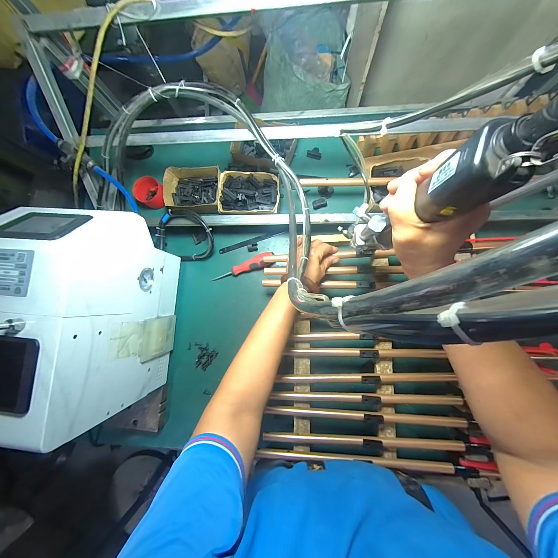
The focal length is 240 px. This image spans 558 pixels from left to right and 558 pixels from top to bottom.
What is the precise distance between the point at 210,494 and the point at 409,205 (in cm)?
31.9

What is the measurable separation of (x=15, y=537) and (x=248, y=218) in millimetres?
2550

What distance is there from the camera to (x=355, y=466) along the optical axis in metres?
0.411

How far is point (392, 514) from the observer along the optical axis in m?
0.263

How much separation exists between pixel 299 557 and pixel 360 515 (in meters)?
0.088

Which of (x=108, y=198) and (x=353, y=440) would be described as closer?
(x=353, y=440)

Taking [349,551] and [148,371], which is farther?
[148,371]

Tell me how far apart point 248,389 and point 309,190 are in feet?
1.502

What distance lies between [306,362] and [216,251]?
0.334 meters

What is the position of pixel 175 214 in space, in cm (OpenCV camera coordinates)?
(-23.6, -14.6, 53.6)

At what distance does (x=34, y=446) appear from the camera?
0.905 feet

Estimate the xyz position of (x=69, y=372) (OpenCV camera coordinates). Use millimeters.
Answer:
(-275, 123, 309)

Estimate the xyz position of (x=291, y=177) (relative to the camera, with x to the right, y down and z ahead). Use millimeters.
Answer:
(24, -187, 433)

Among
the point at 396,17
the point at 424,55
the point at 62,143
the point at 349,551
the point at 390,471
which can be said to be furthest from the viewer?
the point at 424,55

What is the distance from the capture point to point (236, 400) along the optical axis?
0.320 m

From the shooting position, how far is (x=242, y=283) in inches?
22.35

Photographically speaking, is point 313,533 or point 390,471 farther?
point 390,471

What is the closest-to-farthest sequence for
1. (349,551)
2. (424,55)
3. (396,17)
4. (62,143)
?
1. (349,551)
2. (62,143)
3. (396,17)
4. (424,55)

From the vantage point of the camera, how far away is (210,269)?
580mm

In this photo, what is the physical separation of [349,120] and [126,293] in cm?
62.3

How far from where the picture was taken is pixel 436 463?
17.55 inches

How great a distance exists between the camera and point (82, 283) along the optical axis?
332 millimetres

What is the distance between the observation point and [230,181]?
0.550 m
